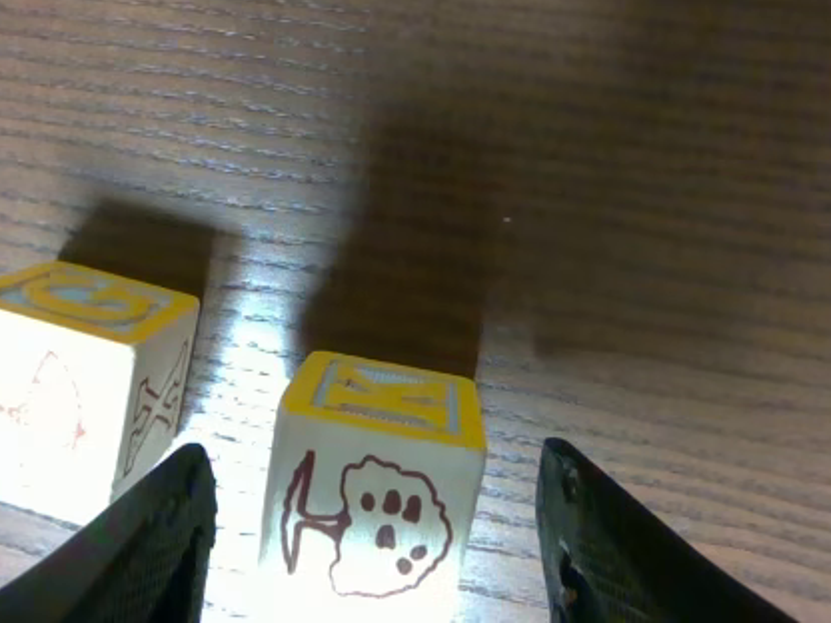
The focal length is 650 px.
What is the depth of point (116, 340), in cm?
9.5
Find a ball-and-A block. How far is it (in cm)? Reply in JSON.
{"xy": [376, 470], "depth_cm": 8.9}
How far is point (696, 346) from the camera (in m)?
0.113
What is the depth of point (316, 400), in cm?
9.5
